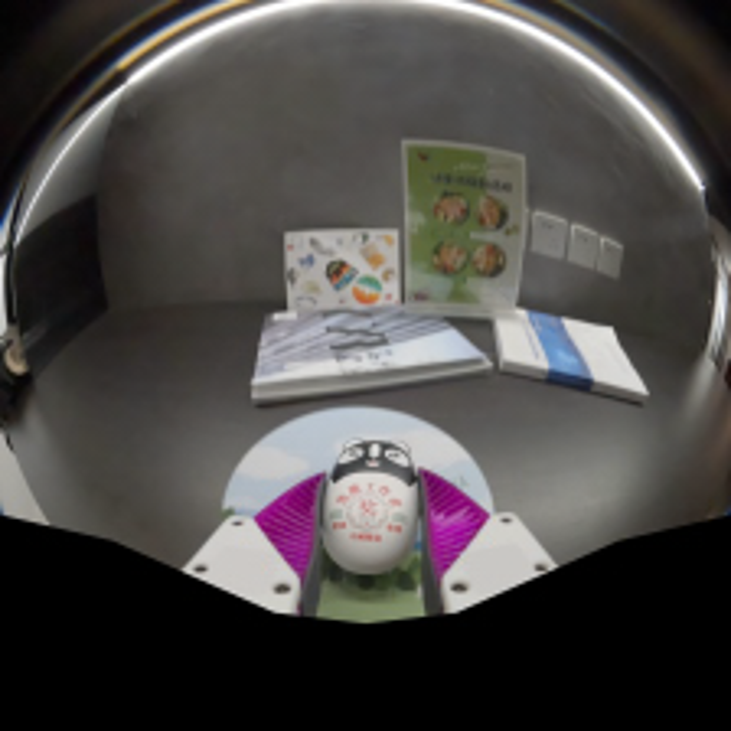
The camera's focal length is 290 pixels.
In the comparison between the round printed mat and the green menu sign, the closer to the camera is the round printed mat.
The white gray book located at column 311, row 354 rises 2 cm from the table.
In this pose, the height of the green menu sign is 31 cm.
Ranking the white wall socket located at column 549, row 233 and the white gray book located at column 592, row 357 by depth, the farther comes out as the white wall socket.
